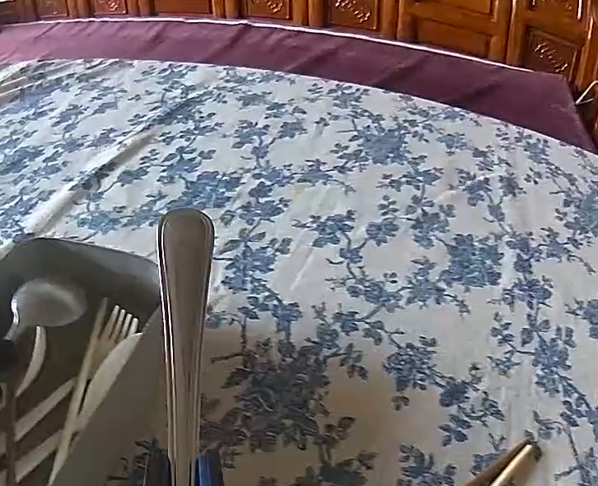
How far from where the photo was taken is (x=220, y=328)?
0.32 m

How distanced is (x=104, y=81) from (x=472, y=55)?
855mm

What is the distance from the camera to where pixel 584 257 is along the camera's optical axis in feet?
1.33

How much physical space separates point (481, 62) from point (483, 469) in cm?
100.8

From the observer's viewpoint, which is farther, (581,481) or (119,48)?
(119,48)

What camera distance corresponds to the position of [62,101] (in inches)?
23.16

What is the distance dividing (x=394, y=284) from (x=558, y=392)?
0.14 metres

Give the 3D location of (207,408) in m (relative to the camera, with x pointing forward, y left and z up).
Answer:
(0.274, 0.051, -0.094)

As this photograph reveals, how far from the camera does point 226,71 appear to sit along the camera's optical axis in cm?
64.3

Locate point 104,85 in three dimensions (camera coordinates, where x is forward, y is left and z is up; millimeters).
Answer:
(618, 244, 219)

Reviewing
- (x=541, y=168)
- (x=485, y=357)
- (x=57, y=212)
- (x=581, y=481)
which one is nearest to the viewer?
(x=581, y=481)

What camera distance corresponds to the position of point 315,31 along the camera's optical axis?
1.12 m

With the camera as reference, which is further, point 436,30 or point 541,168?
point 436,30

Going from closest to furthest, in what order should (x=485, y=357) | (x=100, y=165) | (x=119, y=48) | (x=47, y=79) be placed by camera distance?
(x=485, y=357) → (x=100, y=165) → (x=47, y=79) → (x=119, y=48)

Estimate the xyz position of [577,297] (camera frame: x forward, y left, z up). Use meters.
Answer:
(0.368, -0.230, -0.032)

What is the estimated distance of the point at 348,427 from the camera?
272 mm

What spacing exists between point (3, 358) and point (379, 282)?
252mm

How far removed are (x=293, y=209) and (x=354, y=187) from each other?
66 millimetres

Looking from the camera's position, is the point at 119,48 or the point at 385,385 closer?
the point at 385,385

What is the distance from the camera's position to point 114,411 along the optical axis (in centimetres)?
22.8

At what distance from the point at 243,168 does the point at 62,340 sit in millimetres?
239

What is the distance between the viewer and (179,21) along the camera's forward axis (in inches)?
47.32

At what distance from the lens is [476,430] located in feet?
0.91
